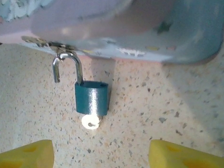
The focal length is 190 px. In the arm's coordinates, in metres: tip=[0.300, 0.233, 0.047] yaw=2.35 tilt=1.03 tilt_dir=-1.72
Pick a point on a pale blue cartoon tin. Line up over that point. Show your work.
Pale blue cartoon tin: at (112, 6)
Spot straight below the gripper: (144, 145)
Offset right in the image ≈ 0.039 m (as if seen from straight overhead; perspective puts the point's pixel left of the landing spot)
Offset up in the image ≈ 0.044 m
Image right, in the arm's axes = (cos(yaw), sin(yaw)) = (cos(2.35), sin(2.35)) = (-0.703, 0.711)
Image up, in the arm's axes = (-sin(yaw), cos(yaw)) = (-0.711, -0.703)
Move = offset right × image right + offset up × image up = 0.039 × (-0.703, 0.711) + 0.044 × (-0.711, -0.703) = (-0.059, -0.003) m
Target = tip + move = (0.300, 0.233) + (-0.059, -0.003) = (0.241, 0.230) m
Length of the move = √((-0.059)² + (-0.003)²) = 0.059 m
Already lined up (within 0.02 m)? 0.059 ≥ 0.02, so no
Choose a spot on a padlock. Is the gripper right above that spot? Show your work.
Padlock: at (91, 98)
Spot straight below the gripper: (144, 145)
Offset right in the image ≈ -0.026 m
Offset up in the image ≈ 0.032 m
Image right, in the arm's axes = (cos(yaw), sin(yaw)) = (cos(2.35), sin(2.35)) = (-0.703, 0.711)
Image up, in the arm's axes = (-sin(yaw), cos(yaw)) = (-0.711, -0.703)
Move = offset right × image right + offset up × image up = -0.026 × (-0.703, 0.711) + 0.032 × (-0.711, -0.703) = (-0.004, -0.041) m
Target = tip + move = (0.300, 0.233) + (-0.004, -0.041) = (0.296, 0.192) m
Length of the move = √((-0.004)² + (-0.041)²) = 0.041 m
Lined up (within 0.02 m)? 0.041 ≥ 0.02, so no
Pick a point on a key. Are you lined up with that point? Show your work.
Key: at (90, 121)
Spot straight below the gripper: (144, 145)
Offset right in the image ≈ -0.045 m
Offset up in the image ≈ 0.018 m
Image right, in the arm's axes = (cos(yaw), sin(yaw)) = (cos(2.35), sin(2.35)) = (-0.703, 0.711)
Image up, in the arm's axes = (-sin(yaw), cos(yaw)) = (-0.711, -0.703)
Move = offset right × image right + offset up × image up = -0.045 × (-0.703, 0.711) + 0.018 × (-0.711, -0.703) = (0.019, -0.045) m
Target = tip + move = (0.300, 0.233) + (0.019, -0.045) = (0.319, 0.188) m
Length of the move = √(0.019² + (-0.045)²) = 0.049 m
Lined up (within 0.02 m)? 0.049 ≥ 0.02, so no
